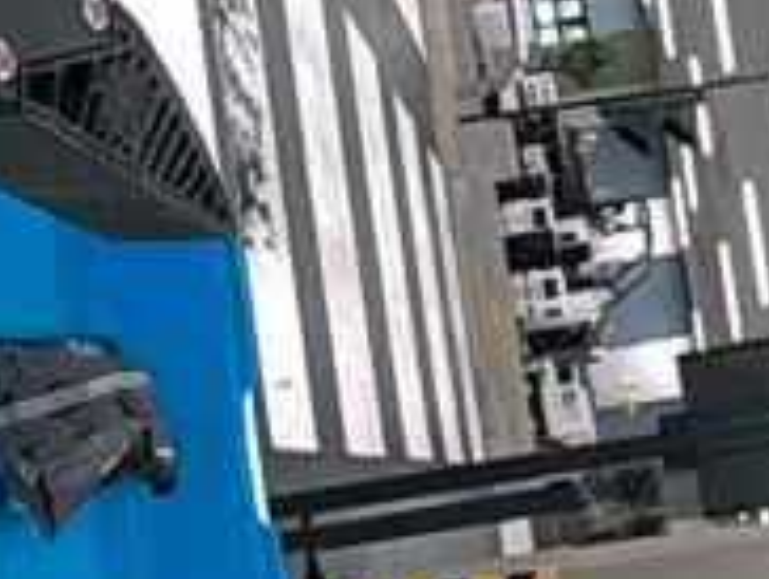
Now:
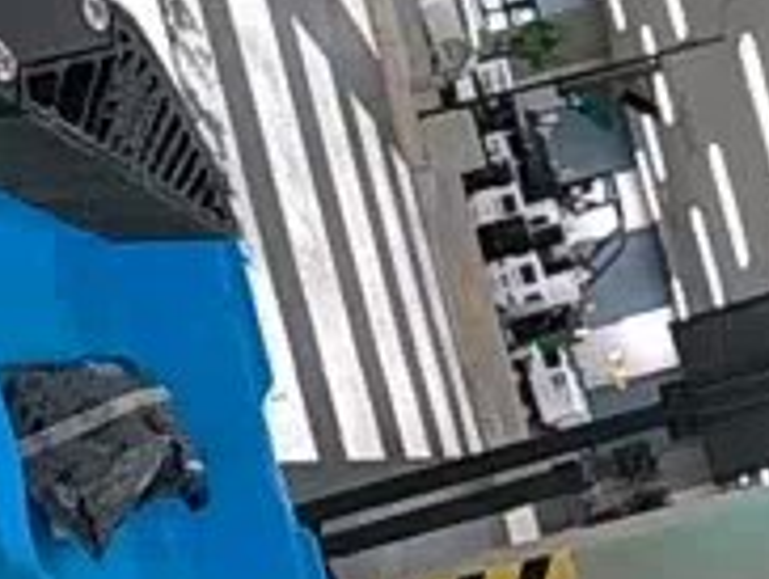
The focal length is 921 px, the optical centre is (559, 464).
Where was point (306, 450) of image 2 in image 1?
[306, 439]
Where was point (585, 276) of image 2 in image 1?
[607, 297]
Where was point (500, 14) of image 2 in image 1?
[552, 29]
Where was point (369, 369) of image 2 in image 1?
[380, 366]
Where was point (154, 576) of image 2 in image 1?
[112, 556]
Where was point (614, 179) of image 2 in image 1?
[647, 204]
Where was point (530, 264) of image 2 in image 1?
[553, 279]
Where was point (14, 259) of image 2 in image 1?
[11, 233]
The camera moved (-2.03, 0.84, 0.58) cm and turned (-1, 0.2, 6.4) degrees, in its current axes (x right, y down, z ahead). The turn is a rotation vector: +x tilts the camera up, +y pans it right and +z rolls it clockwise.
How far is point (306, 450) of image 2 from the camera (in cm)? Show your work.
In image 1: (306, 439)
Lens distortion: small
Corrected for the turn = (306, 439) rotated by (1, -0.2, -6.4) degrees = (300, 451)
Disparity in x = 300 - 306 = -6 px, too small to triangulate
Estimated depth ≈ 302.1 cm
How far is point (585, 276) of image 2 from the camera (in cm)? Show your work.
In image 1: (607, 297)
Lens distortion: small
Corrected for the turn = (607, 297) rotated by (1, -0.2, -6.4) degrees = (584, 276)
Disparity in x = 584 - 585 = -1 px, too small to triangulate
Estimated depth ≈ 907.8 cm
